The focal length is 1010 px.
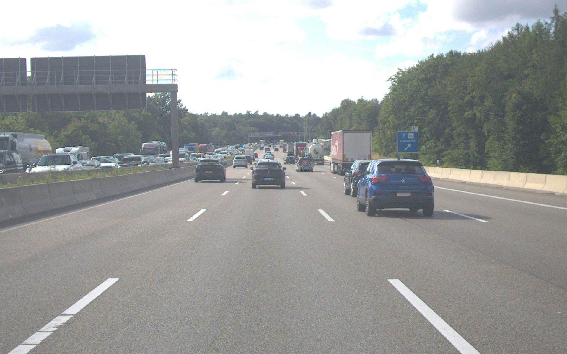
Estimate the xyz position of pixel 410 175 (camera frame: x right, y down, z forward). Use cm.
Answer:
(323, 6, 2535)

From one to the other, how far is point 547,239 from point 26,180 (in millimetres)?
17100

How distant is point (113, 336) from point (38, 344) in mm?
670

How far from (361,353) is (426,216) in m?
19.1

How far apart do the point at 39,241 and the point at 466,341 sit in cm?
1149

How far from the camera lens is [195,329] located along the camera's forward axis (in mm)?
9089

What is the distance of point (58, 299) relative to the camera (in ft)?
36.0

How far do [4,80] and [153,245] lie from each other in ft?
211

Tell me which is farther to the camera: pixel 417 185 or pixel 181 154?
pixel 181 154

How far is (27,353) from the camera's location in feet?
26.0

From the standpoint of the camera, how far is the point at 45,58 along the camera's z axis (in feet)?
261

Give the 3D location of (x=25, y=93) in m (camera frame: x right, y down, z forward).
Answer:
(-20.20, -6.23, 79.85)

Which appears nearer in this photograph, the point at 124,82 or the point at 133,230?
the point at 133,230

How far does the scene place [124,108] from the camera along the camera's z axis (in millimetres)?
79816

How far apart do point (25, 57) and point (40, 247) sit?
65483 mm

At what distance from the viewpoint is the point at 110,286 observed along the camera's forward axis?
1203 centimetres

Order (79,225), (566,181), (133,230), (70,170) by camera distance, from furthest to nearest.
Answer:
(566,181) → (70,170) → (79,225) → (133,230)

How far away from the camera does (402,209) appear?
2625cm

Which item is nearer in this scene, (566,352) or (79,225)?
(566,352)

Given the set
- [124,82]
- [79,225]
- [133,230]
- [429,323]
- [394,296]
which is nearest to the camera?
[429,323]

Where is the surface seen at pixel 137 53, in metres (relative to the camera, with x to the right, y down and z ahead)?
(-11.38, -9.38, 79.64)

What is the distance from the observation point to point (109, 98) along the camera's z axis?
79784mm

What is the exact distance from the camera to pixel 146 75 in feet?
262
